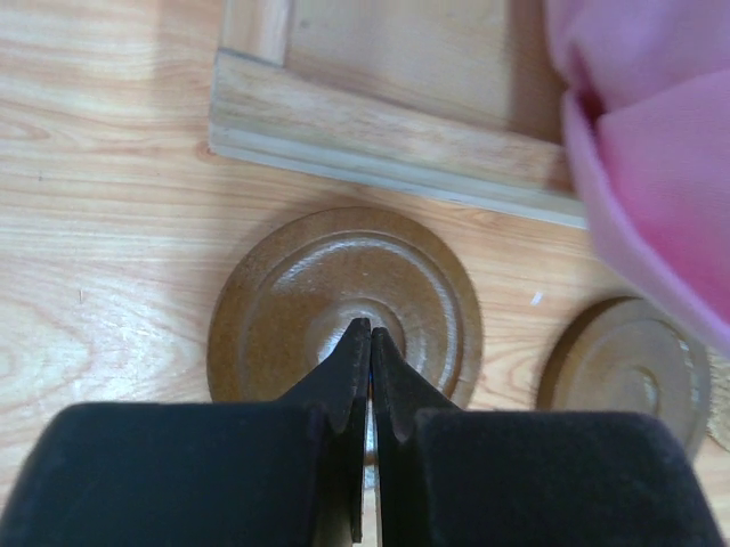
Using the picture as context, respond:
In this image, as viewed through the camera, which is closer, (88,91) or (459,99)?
(88,91)

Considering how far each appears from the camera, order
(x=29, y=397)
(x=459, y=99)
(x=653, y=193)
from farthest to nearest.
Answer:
(x=459, y=99) > (x=29, y=397) > (x=653, y=193)

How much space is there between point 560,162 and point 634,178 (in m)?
0.033

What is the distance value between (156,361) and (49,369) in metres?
0.032

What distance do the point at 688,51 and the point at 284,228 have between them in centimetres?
12.3

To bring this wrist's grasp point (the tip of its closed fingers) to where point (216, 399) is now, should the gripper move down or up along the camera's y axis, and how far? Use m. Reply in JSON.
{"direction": "down", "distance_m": 0.024}

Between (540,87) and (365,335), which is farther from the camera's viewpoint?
(540,87)

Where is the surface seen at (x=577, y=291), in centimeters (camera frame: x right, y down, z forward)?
(10.1, 0.7, 21.7)

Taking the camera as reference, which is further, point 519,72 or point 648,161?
point 519,72

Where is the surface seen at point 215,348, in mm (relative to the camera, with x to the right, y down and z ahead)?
(-54, 24, 153)

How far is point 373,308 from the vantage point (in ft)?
0.568

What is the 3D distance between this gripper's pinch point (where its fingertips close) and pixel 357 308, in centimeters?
2.3

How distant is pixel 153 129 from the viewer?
0.149 metres

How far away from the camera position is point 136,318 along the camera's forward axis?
0.151 m

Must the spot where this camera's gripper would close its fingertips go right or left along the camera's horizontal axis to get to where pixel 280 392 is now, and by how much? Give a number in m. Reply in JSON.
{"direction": "left", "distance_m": 0.033}

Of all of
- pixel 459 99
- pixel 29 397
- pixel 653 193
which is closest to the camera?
pixel 653 193

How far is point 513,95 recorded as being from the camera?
192 millimetres

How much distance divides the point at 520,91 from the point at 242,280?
0.142m

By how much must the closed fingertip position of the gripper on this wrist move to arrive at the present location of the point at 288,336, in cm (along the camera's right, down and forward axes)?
(-3.0, 0.3, 1.2)

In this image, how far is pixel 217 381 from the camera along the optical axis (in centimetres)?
15.4

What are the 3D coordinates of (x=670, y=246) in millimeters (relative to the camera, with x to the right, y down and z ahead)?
(67, -7, 100)

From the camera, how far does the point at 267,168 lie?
163 millimetres

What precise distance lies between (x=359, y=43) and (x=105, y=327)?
0.136 meters

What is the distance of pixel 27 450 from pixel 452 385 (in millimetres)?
151

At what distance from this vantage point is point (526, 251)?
0.206 metres

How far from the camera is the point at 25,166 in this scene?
137 millimetres

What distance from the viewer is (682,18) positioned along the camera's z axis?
0.335 ft
